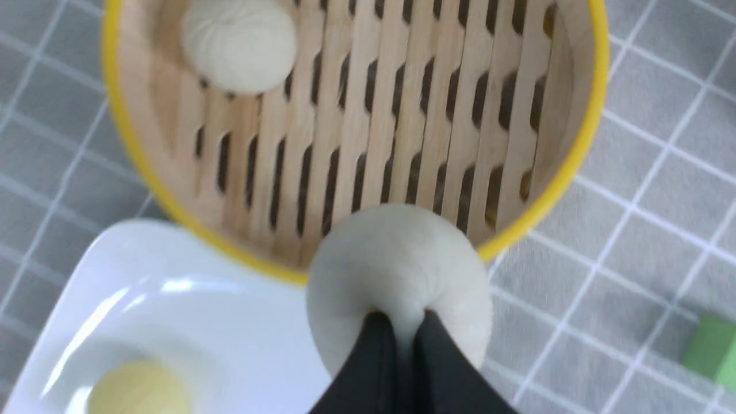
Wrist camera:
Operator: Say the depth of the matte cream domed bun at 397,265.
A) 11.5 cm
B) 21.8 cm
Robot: A
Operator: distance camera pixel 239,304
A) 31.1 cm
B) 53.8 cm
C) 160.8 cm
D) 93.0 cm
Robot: A
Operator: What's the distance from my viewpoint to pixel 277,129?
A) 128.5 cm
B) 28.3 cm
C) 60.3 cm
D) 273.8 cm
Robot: B
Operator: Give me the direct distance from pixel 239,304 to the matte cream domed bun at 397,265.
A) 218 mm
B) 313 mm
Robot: A
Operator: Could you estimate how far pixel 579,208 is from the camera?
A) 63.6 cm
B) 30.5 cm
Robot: B
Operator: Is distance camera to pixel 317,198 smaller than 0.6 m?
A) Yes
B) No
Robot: A
